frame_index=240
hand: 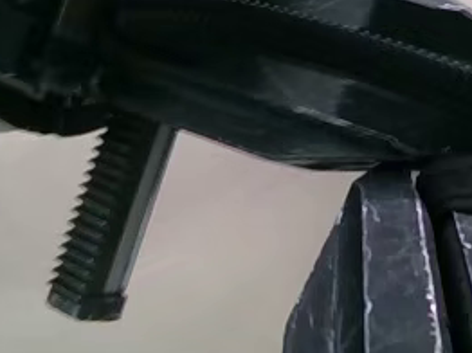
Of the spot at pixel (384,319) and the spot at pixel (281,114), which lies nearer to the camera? spot at pixel (384,319)
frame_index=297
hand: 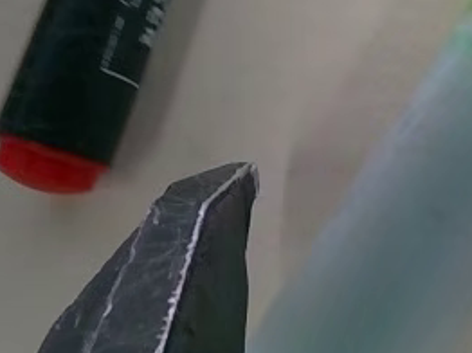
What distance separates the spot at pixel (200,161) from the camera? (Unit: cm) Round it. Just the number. 13
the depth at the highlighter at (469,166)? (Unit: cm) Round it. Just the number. 10
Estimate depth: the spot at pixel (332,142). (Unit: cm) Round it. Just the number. 12
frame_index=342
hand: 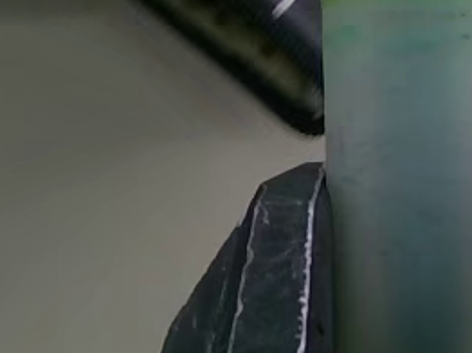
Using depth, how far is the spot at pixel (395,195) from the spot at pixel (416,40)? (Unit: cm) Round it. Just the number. 2
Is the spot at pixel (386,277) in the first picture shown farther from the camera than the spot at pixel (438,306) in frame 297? No.
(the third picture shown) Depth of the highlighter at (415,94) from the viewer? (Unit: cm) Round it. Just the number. 8
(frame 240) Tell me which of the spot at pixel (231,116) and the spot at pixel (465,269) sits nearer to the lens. spot at pixel (465,269)
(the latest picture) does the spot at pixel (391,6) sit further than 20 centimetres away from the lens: No.
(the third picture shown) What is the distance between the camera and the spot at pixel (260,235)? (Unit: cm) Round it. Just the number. 8
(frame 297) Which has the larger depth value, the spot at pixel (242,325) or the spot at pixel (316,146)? spot at pixel (316,146)
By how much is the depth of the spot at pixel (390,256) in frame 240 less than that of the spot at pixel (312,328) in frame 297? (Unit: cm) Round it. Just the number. 4
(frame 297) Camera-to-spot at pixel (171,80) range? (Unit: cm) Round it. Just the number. 13
